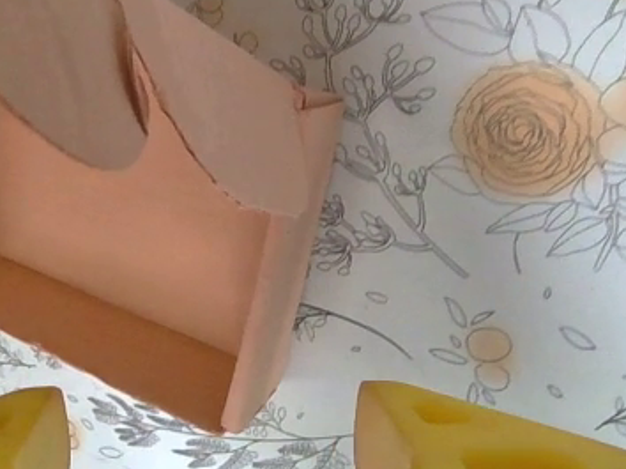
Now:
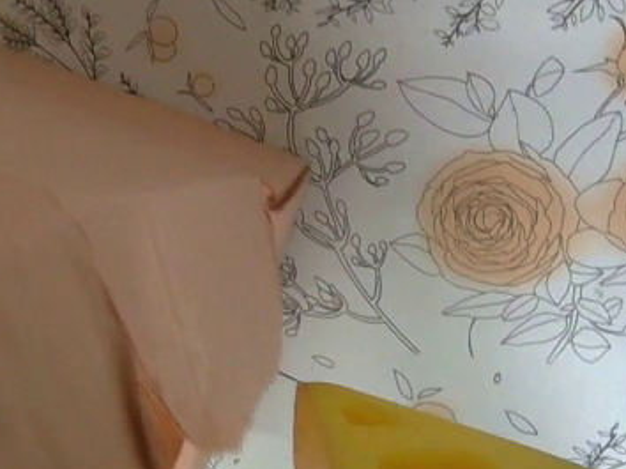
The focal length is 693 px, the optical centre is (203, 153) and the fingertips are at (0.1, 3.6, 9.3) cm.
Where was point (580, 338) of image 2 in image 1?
[624, 240]
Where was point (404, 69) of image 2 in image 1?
[425, 1]
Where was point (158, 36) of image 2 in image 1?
[206, 4]
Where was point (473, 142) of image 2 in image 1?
[495, 59]
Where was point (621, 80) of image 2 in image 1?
out of view
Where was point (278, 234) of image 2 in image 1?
[310, 133]
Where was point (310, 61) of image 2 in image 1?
[340, 6]
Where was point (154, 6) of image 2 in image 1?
out of view
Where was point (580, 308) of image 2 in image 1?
[619, 209]
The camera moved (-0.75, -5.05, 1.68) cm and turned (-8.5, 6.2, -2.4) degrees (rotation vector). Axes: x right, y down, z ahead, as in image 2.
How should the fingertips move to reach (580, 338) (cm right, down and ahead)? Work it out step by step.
Match in image 1: (624, 240)
Lens distortion: small
Corrected for the turn = (624, 240) rotated by (8.5, -6.2, 2.4) degrees = (523, 150)
Parallax in y = 150 - 338 = -188 px
Pixels from centre = 150 - 153 = -3 px
Depth = (focal length * move down - pixels from centre * move ahead) / parallax = (693 * (-5.05) - (-3) * 1.68) / (-188) = (-3499.65 - (-5.04)) / (-188) = -3494.61 / (-188) = 18.6 cm
Right of the camera ≈ 10.3 cm
Down from the camera ≈ 5.0 cm
Offset = (right, down, depth) - fingertips = (10.3, 5.0, 18.6) - (0.1, 3.6, 9.3) = (10.2, 1.4, 9.3) cm
Is that point where the fingertips would close? no
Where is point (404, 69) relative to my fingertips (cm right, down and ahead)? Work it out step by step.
Match in image 1: (425, 1)
Lens distortion: small
Corrected for the turn = (425, 1) rotated by (8.5, -6.2, 2.4) degrees = (361, -97)
Parallax in y = -97 - 69 = -166 px
Pixels from centre = -97 - 153 = -250 px
Depth = (focal length * move down - pixels from centre * move ahead) / parallax = (693 * (-5.05) - (-250) * 1.68) / (-166) = (-3499.65 - (-420)) / (-166) = -3079.65 / (-166) = 18.6 cm
Right of the camera = (x - centre x) * depth / focal length = (404 - 203) * 18.6 / 693 = 5.4 cm
Down from the camera = (y - centre y) * depth / focal length = (69 - 153) * 18.6 / 693 = -2.3 cm
Offset = (right, down, depth) - fingertips = (5.4, -2.3, 18.6) - (0.1, 3.6, 9.3) = (5.3, -5.9, 9.3) cm
Is that point where the fingertips would close? no
